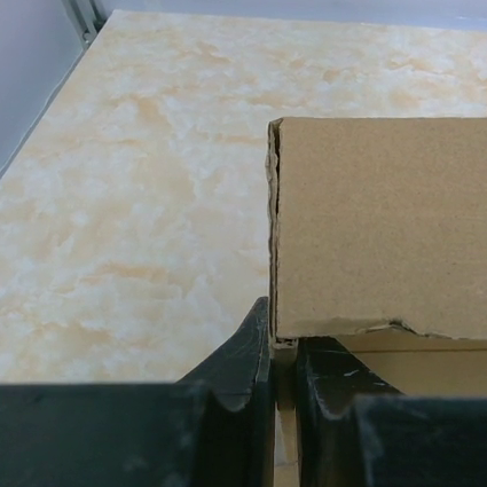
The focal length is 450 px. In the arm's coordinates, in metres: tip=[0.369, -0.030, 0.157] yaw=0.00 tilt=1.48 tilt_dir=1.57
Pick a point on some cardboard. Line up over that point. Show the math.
Cardboard: at (441, 227)
Spot straight below the gripper: (285, 308)
Offset right in the picture ≈ 0.034 m
Offset up in the picture ≈ -0.012 m (measured parallel to the ground, though from here the point appears above the landing spot)
Picture right, in the arm's axes = (cos(yaw), sin(yaw)) = (cos(0.00), sin(0.00)) = (1.000, 0.000)
Picture up, in the arm's axes = (-sin(yaw), cos(yaw)) = (0.000, 1.000)
Move = offset right · picture right + offset up · picture up = 0.034 · (1.000, 0.000) + (-0.012) · (0.000, 1.000) = (0.034, -0.012) m
Goal = tip + move = (0.369, -0.030) + (0.034, -0.012) = (0.403, -0.042) m
Length of the move = √(0.034² + (-0.012)²) = 0.036 m
Already lined up (within 0.02 m)? 0.036 ≥ 0.02, so no
